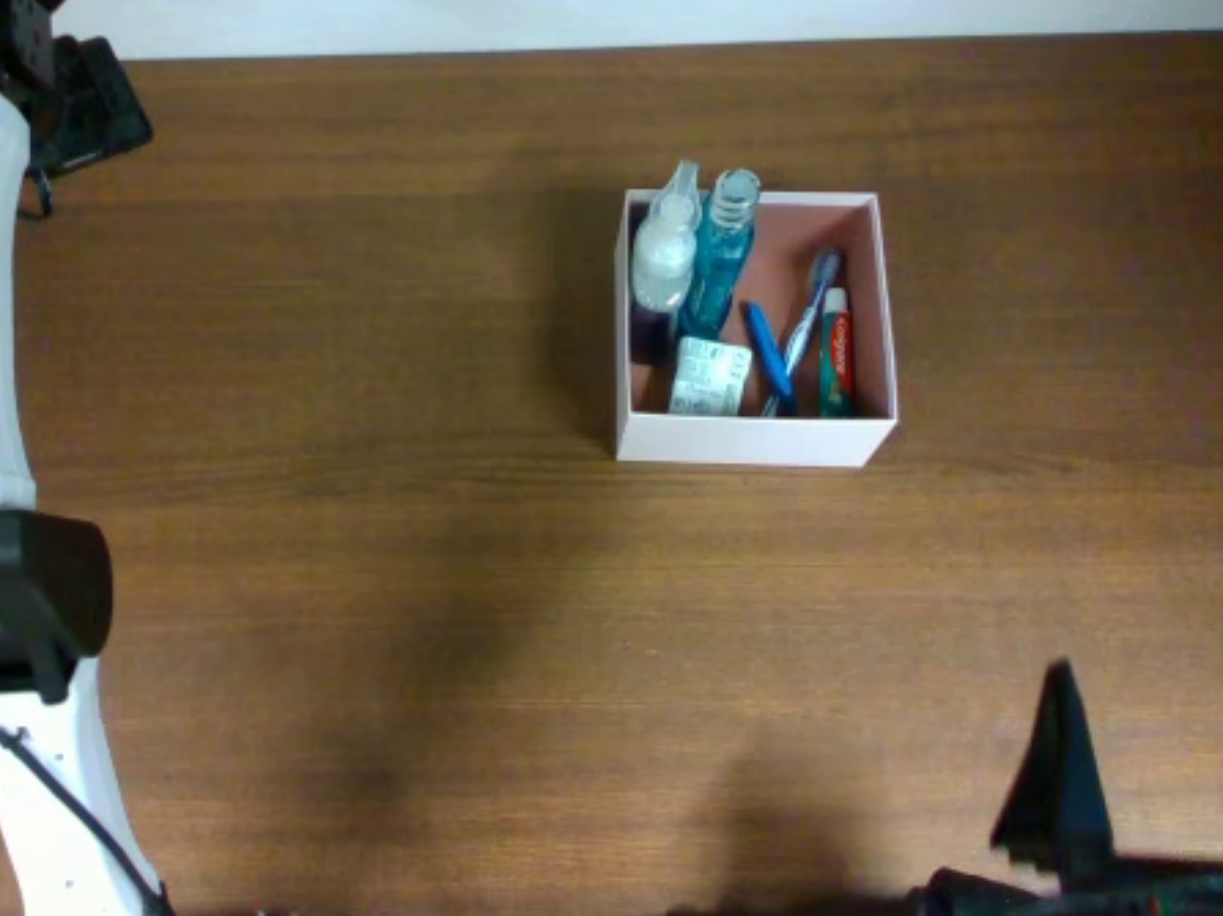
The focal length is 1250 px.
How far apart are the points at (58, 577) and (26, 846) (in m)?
0.175
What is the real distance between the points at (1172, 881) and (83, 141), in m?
0.628
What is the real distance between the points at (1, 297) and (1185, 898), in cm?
50.5
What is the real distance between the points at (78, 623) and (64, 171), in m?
0.295
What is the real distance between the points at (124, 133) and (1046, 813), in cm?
59.2
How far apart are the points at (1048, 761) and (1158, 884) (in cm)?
6.6
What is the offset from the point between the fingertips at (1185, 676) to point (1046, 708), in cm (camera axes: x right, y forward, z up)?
-5.5, 0.0, -1.3
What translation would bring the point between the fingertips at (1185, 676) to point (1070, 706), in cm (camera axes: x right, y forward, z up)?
-5.4, -2.0, -0.7
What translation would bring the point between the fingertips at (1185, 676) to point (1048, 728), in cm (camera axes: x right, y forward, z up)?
-5.5, -0.3, -2.0
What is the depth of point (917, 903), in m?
0.713
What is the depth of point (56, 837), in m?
0.612
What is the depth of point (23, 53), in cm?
54.1
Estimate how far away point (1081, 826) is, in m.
0.435
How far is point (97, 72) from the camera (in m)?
0.738
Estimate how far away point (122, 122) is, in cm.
73.5
